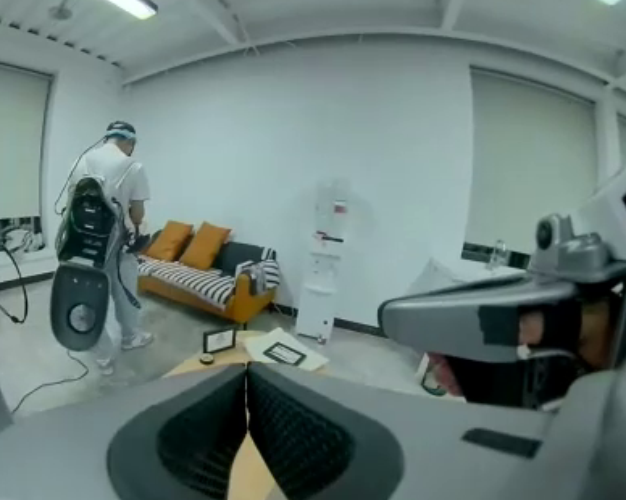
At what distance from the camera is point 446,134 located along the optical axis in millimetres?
1876

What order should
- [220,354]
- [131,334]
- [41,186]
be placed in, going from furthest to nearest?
[41,186] > [131,334] > [220,354]

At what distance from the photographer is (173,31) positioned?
1653 mm

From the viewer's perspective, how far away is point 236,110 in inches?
83.38

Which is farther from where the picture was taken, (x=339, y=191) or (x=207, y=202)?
(x=207, y=202)

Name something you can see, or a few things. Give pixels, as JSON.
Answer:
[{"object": "orange sofa", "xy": [213, 268]}]

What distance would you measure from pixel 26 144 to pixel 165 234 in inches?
75.77

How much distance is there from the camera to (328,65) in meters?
1.926

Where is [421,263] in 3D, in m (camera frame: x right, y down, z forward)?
(0.905, 0.111, 2.039)

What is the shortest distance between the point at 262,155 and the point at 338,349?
70.91 inches

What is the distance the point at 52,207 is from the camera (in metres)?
1.671

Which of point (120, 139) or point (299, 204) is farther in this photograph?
point (299, 204)

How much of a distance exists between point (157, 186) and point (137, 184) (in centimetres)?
172.0

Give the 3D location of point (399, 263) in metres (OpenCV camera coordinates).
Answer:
(0.721, 0.112, 2.069)

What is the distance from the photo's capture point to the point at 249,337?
0.986 meters

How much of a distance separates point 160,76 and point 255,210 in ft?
7.039

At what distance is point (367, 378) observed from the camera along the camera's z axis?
157.5 centimetres

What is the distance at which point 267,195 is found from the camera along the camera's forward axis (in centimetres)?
219.2
